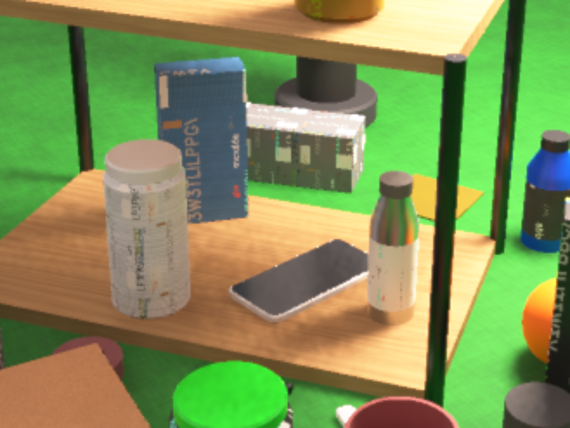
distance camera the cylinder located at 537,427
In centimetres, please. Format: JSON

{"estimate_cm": 89.4}

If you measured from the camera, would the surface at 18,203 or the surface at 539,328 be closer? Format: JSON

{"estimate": "surface at 539,328"}

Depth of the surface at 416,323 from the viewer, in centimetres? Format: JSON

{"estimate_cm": 107.0}

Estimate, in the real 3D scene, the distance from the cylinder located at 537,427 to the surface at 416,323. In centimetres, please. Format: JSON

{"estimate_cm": 20.1}

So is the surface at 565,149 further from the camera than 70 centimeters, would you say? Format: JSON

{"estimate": true}

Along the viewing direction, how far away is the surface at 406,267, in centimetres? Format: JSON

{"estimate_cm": 104.1}

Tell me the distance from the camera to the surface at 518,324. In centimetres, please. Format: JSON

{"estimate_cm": 109.4}

